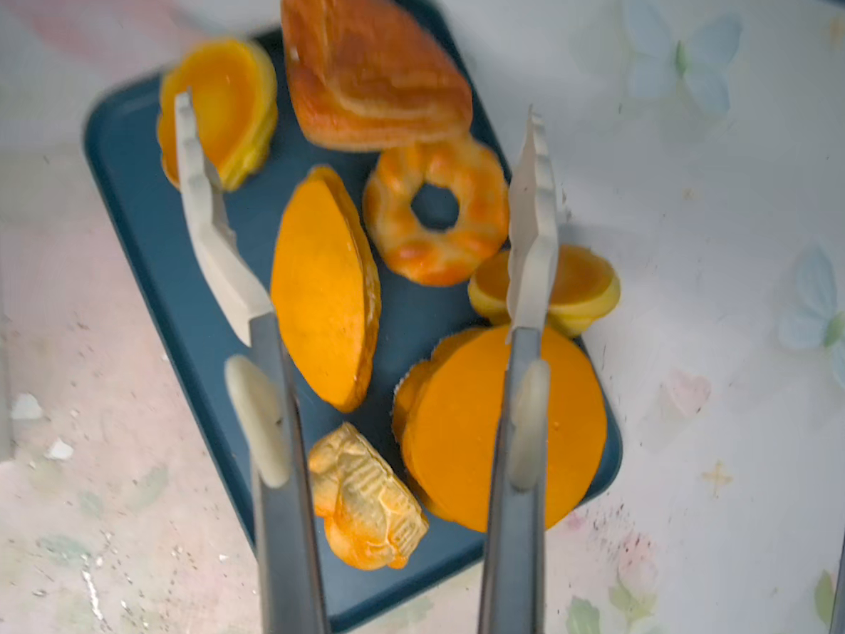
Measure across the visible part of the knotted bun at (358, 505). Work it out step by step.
Actual size ~ 8.4 cm
Edges: (313, 447), (405, 565)
Size in the image = sqrt((405 - 313)**2 + (565 - 447)**2) = 150 px
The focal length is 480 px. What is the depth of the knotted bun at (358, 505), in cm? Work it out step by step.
Distance from the camera = focal length * actual size / size in the image = 480 * 8.4 / 150 = 26.9 cm
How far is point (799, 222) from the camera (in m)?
0.40
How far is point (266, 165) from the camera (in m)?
0.35
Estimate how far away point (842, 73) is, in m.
0.41
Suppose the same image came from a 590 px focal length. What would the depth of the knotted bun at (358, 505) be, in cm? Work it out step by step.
Distance from the camera = focal length * actual size / size in the image = 590 * 8.4 / 150 = 33.0 cm
